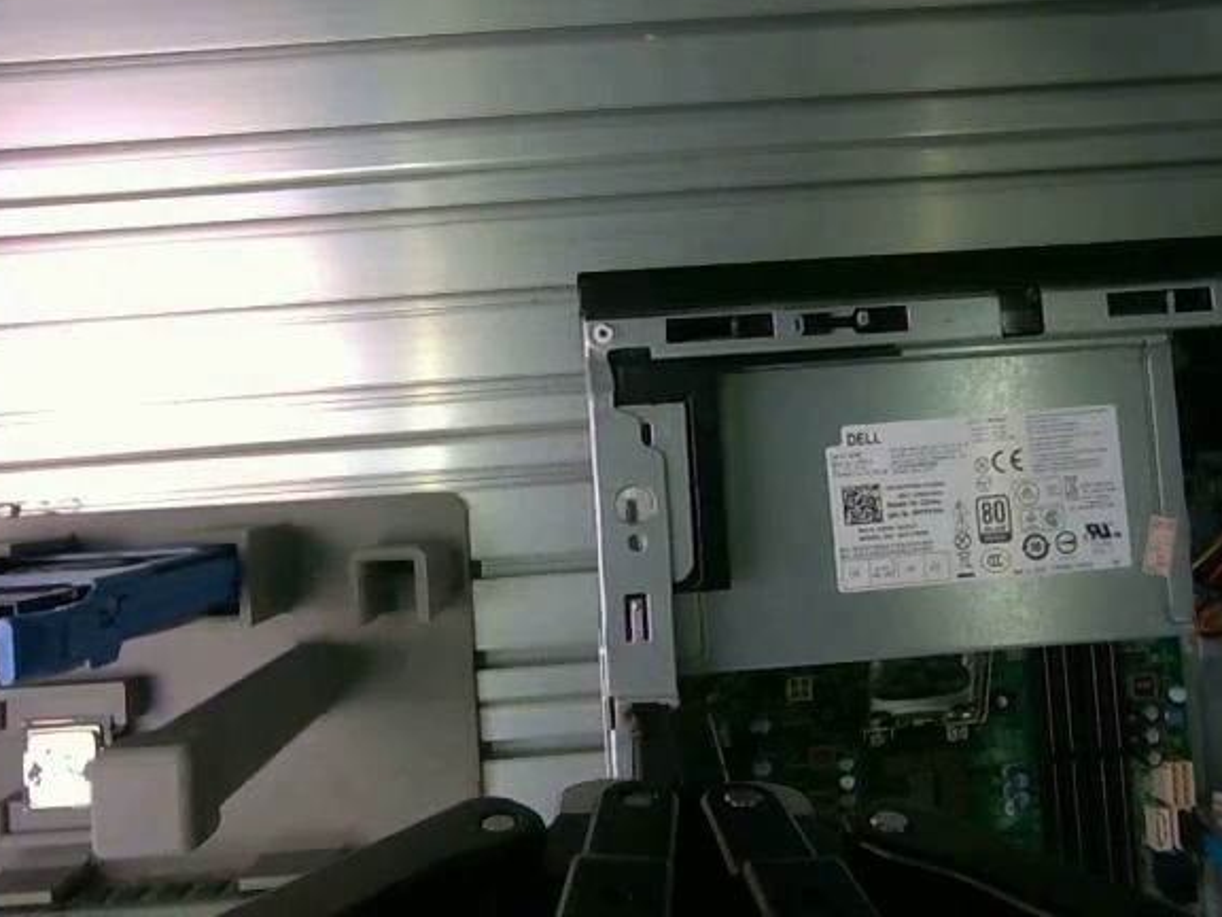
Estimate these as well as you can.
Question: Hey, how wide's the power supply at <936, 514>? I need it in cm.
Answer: 7.7 cm or so.

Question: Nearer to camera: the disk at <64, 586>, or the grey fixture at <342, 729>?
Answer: the disk

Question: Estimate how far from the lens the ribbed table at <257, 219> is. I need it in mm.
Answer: It's roughly 375 mm from the lens.

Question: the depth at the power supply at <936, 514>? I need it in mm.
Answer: It's 216 mm away.

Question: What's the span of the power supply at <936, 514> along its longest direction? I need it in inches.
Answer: About 4.7 in.

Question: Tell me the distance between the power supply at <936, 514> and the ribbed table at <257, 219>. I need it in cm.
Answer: 31.3 cm

